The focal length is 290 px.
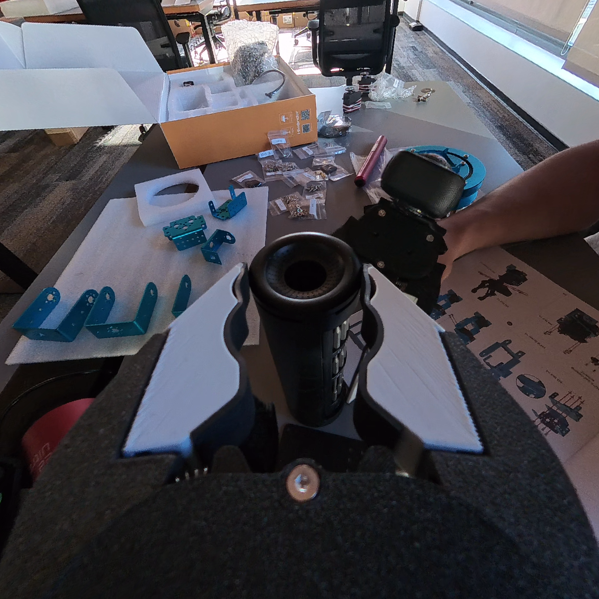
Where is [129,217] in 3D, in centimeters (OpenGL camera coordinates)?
(-27.3, 13.4, -47.9)

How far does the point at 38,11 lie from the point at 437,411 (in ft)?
10.687

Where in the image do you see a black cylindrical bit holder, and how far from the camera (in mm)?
[298, 353], 149 mm

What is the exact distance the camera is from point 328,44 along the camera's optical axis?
6.583ft

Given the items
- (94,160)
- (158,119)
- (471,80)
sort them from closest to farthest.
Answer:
(158,119)
(94,160)
(471,80)

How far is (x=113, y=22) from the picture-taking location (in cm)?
176.9

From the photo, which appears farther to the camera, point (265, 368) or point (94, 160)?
point (94, 160)

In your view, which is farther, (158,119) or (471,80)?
(471,80)

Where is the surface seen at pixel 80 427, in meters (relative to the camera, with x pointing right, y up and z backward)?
(-0.048, -0.028, -0.066)

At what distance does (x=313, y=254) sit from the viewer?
0.146 metres

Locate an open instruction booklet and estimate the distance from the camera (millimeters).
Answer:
(561, 341), 295 millimeters

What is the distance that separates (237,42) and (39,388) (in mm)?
799

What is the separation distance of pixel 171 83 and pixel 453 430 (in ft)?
3.038

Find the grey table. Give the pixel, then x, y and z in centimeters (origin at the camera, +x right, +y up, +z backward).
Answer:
(445, 116), at (33.2, 41.6, -64.5)

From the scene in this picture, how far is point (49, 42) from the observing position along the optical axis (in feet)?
2.058

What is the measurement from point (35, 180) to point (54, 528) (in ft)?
9.650

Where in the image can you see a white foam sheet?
(110, 247)

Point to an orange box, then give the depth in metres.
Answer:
(238, 134), 0.555 metres

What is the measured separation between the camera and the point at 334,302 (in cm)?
12.4

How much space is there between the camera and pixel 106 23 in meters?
1.770

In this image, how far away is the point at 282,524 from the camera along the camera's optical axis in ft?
0.155

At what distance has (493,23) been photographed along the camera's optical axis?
273.3 centimetres
